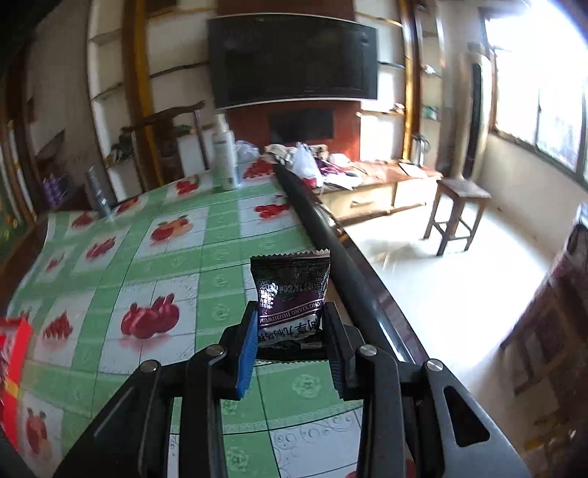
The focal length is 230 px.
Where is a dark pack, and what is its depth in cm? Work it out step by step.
Position in the image: (290, 294)
Edges: (289, 253), (297, 339)
Span in the image = √((297 − 289)² + (339 − 253)²) = 86 px
Actual span ≈ 4.6 cm
Distance = focal length × actual span / span in the image = 230 × 4.6 / 86 = 12.3 cm
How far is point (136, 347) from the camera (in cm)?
18.9
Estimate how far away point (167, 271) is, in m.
0.286
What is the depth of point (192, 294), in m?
0.250
